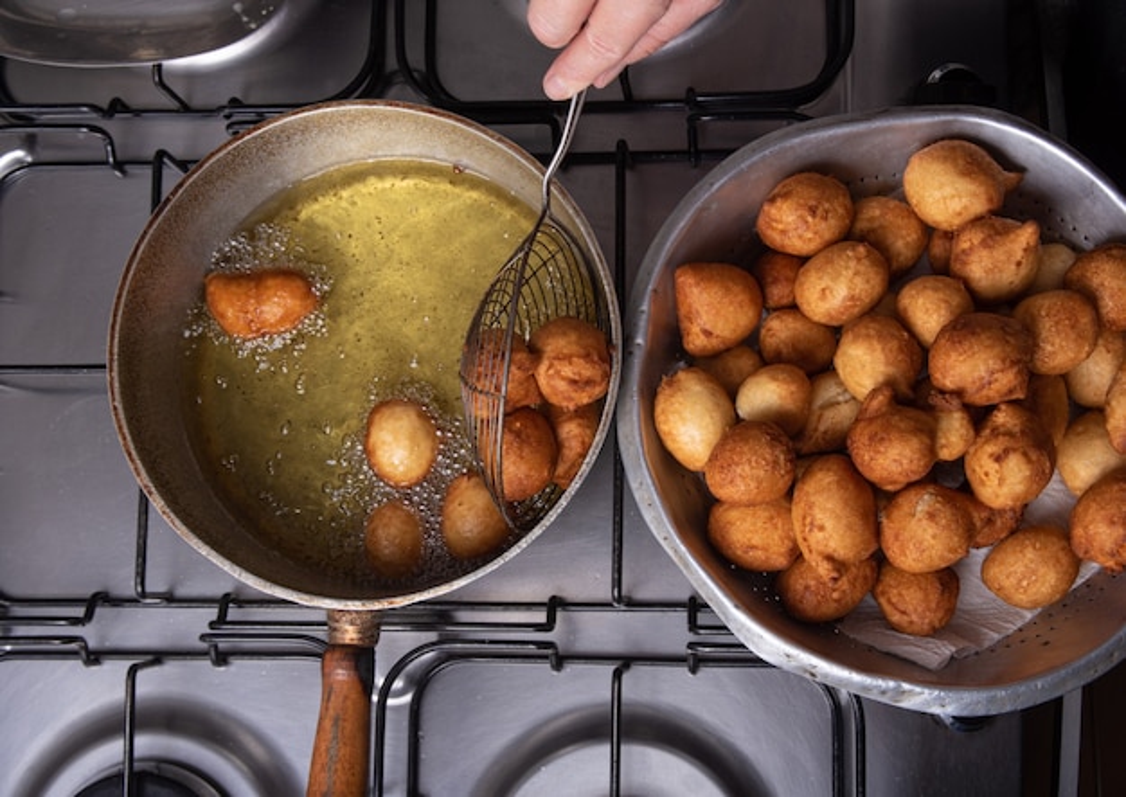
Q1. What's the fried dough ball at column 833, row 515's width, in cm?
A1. about 3.9 cm

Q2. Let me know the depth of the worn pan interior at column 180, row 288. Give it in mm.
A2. about 791 mm

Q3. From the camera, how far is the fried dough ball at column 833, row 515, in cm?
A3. about 69.2 cm

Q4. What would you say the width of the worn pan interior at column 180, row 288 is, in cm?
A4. about 24.8 cm

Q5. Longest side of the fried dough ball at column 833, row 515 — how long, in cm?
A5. about 5.8 cm

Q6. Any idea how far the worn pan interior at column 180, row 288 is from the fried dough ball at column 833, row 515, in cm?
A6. about 36.5 cm

